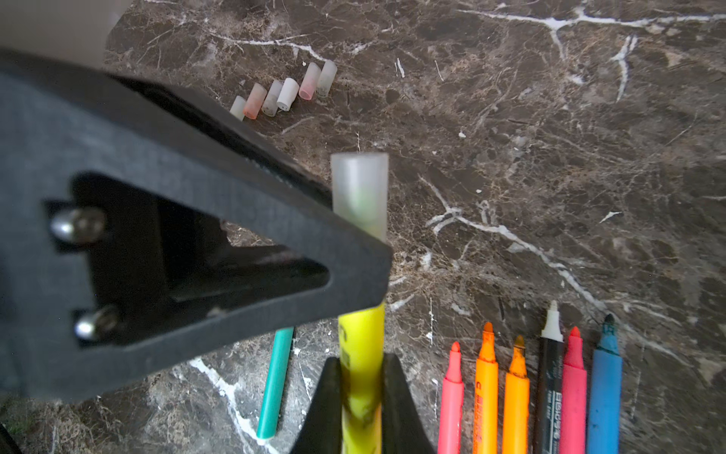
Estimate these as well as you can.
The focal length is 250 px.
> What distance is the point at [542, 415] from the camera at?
173 mm
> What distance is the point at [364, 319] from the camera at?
80 mm
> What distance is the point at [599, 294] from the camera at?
196 mm
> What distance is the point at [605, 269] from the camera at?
199 mm
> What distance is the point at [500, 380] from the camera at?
194 mm
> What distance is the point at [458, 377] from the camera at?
191 mm
